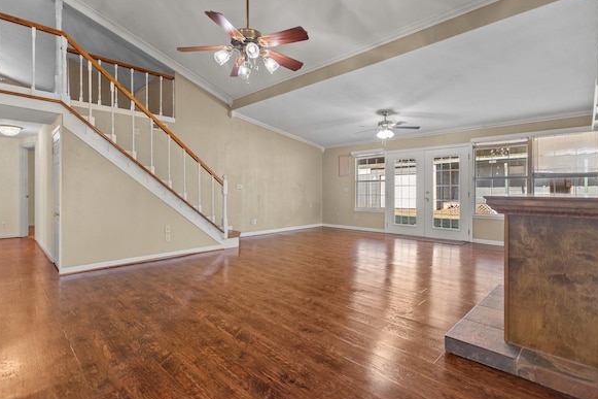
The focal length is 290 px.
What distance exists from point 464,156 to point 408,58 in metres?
3.49

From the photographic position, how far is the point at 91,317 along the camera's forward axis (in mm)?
2463

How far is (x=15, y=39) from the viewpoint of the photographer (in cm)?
544

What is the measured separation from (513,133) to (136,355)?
704cm

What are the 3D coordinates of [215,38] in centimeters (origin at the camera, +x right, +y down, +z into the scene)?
(-142, -273, 479)

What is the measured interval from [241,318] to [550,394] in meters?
2.04

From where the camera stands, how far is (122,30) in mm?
5120

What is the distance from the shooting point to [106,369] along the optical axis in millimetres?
1724

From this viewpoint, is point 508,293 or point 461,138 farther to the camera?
point 461,138

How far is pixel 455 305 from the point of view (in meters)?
2.79

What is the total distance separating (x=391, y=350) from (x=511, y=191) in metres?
5.54

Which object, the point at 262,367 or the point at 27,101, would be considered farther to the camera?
the point at 27,101

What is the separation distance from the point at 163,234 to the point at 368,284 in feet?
10.7

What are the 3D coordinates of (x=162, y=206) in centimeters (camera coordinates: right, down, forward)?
(-219, 11, 451)

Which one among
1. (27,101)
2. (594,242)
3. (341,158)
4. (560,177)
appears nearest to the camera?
(594,242)

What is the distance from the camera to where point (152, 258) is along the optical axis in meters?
4.46

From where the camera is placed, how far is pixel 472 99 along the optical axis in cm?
488

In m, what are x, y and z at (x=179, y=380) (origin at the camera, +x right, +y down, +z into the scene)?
(-0.69, 1.04, 1.63)

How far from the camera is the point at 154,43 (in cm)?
529

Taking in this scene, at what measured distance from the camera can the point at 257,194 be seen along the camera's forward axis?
7.31m

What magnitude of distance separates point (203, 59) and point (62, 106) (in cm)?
259

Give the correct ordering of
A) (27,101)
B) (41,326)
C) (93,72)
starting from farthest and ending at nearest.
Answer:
1. (93,72)
2. (27,101)
3. (41,326)

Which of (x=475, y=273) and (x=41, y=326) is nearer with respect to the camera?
(x=41, y=326)
